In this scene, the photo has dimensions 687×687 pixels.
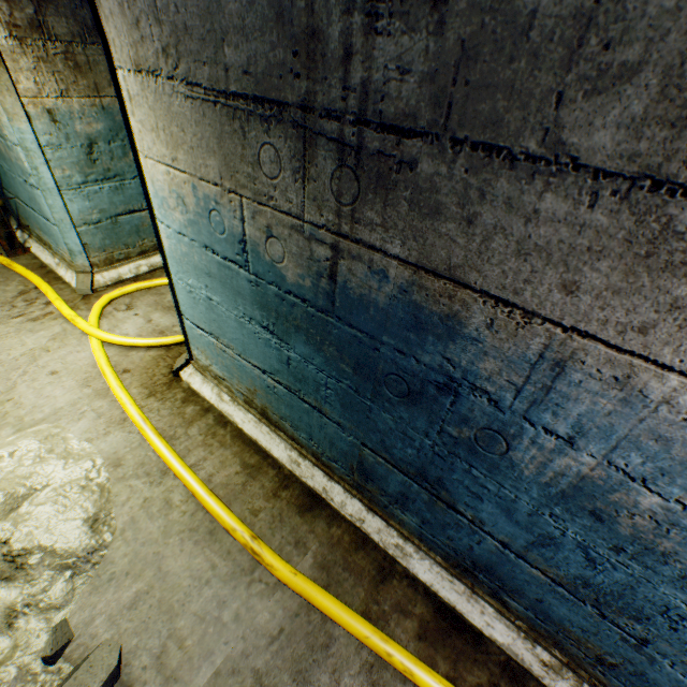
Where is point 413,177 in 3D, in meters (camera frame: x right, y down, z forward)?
(0.19, -0.44, 0.90)

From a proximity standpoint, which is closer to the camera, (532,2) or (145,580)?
(532,2)

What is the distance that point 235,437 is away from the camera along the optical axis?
235 centimetres

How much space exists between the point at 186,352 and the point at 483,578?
96.3 inches

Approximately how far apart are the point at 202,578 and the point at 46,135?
11.3 ft

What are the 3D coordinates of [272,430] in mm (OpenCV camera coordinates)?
(-468, 573, 2250)

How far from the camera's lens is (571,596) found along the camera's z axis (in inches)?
50.4

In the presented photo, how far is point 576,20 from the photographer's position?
59 cm

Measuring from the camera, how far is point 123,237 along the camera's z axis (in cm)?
355

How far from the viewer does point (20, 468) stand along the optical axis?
6.36 ft

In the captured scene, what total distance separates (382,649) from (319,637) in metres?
0.29

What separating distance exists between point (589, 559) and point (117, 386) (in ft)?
9.36

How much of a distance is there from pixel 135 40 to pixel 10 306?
3.09 m

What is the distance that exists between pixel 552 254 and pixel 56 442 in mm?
2791

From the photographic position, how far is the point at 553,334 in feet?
2.86

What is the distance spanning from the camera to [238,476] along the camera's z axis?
7.03ft

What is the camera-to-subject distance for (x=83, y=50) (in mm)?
2697

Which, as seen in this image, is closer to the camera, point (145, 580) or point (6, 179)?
point (145, 580)

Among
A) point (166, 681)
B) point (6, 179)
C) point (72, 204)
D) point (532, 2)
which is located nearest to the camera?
point (532, 2)

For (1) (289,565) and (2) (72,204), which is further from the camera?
(2) (72,204)

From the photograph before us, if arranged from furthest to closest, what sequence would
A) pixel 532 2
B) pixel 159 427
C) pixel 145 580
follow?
pixel 159 427 → pixel 145 580 → pixel 532 2

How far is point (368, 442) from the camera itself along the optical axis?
5.38 ft

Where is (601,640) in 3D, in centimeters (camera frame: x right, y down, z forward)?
(97, 112, 129)
